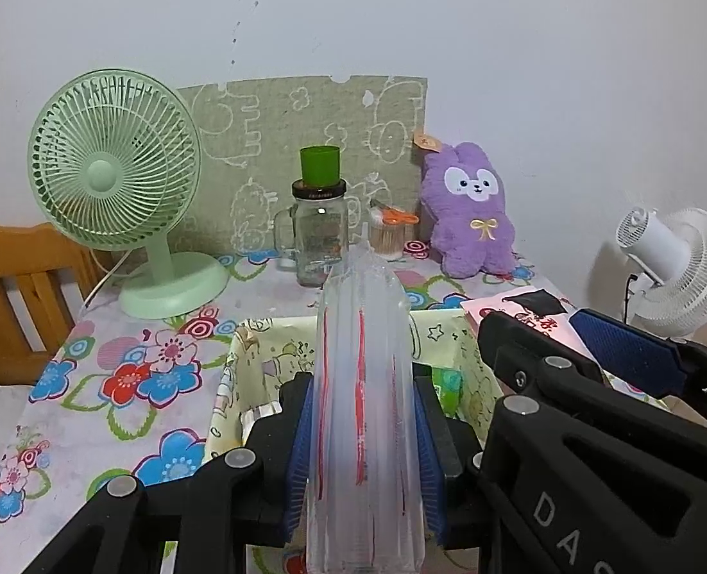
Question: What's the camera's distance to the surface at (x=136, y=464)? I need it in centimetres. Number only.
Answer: 28.5

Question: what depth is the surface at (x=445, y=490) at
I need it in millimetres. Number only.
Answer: 65

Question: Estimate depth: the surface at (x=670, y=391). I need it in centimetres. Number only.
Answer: 9.2

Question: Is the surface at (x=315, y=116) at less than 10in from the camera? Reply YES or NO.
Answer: NO

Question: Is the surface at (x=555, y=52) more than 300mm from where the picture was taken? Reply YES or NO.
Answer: YES

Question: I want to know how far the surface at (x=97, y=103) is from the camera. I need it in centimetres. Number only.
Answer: 30.9

